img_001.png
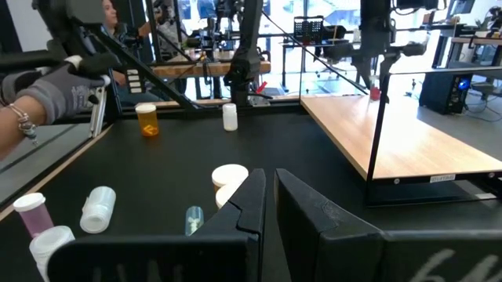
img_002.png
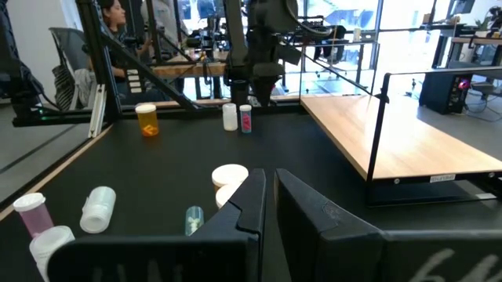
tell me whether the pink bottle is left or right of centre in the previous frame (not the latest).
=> left
